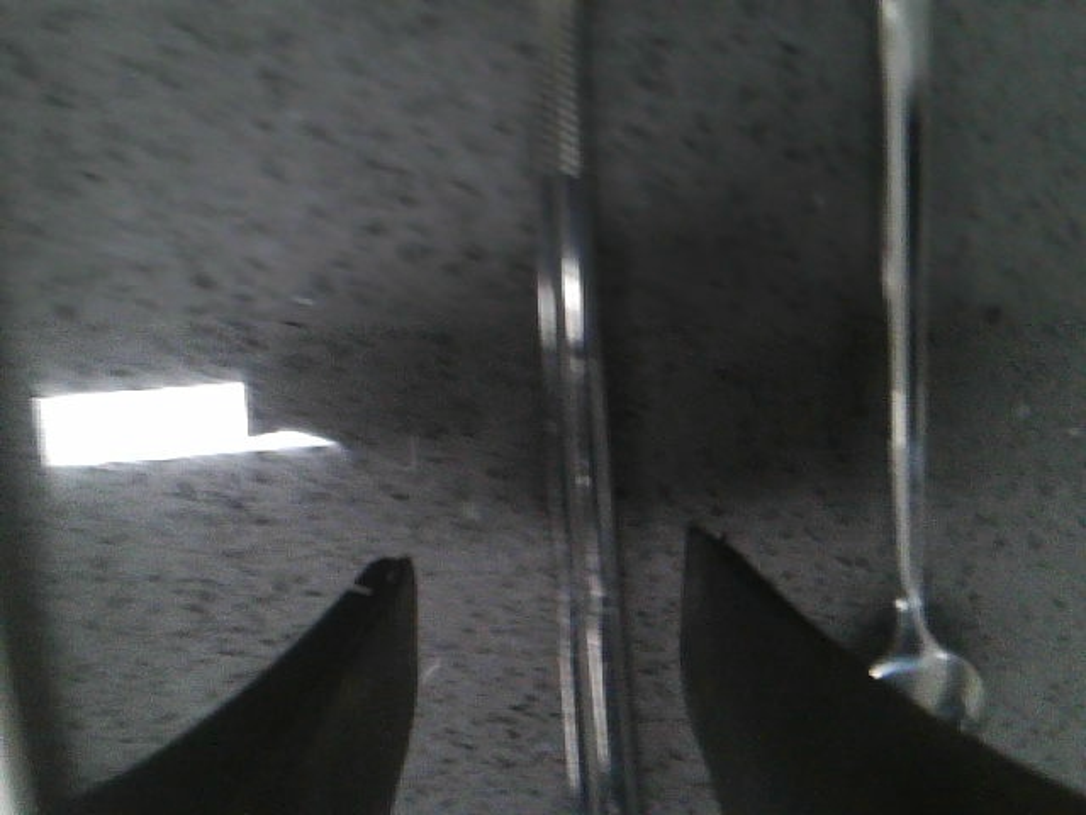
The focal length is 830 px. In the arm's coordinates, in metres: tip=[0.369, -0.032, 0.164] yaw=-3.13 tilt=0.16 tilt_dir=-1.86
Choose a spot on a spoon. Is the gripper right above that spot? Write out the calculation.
Spoon: at (937, 678)
Spot straight below the gripper: (543, 497)
Offset right in the picture: about 0.084 m
Offset up in the picture: about -0.047 m
Picture right, in the arm's axes = (cos(yaw), sin(yaw)) = (cos(-3.13), sin(-3.13)) = (-1.000, -0.012)
Picture up, in the arm's axes = (-sin(yaw), cos(yaw)) = (0.012, -1.000)
Move = offset right * picture right + offset up * picture up = 0.084 * (-1.000, -0.012) + (-0.047) * (0.012, -1.000) = (-0.085, 0.046) m
Goal = tip + move = (0.369, -0.032) + (-0.085, 0.046) = (0.284, 0.014) m
Distance to move = sqrt((-0.085)^2 + 0.046^2) = 0.097 m
Lined up (within 0.02 m)? 0.097 >= 0.02, so no
